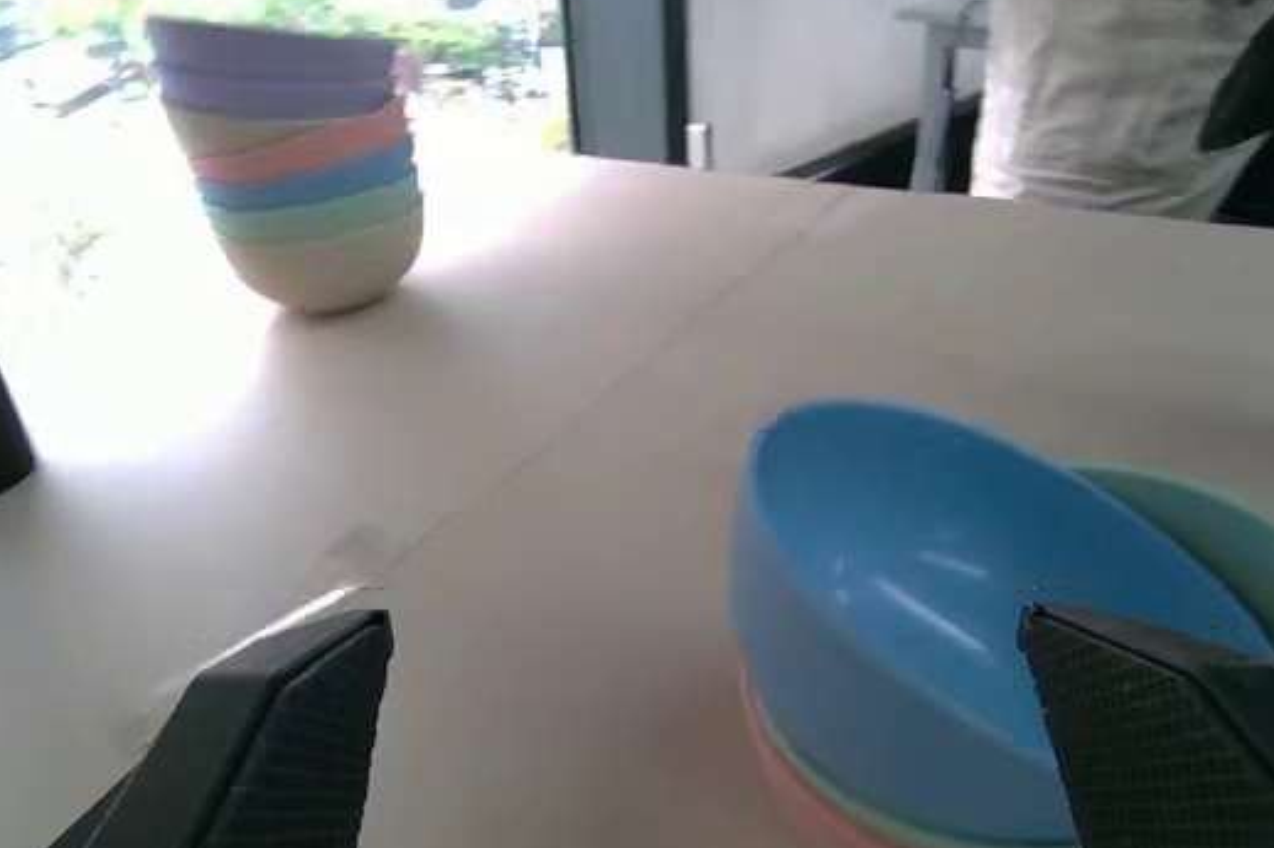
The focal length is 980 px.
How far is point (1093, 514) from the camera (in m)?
0.256
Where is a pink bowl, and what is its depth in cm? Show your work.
Location: (355, 138)
Opposite edges: (208, 179), (406, 120)
Span in pixels = √((406 - 208)² + (179 - 120)²) = 207 px
Real span ≈ 11.5 cm
Depth = focal length · real span / span in pixels = 980 · 11.5 / 207 = 54.4 cm
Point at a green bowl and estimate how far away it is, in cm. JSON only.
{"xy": [1262, 561], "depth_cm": 23.7}
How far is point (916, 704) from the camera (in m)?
0.176
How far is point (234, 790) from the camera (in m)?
0.067
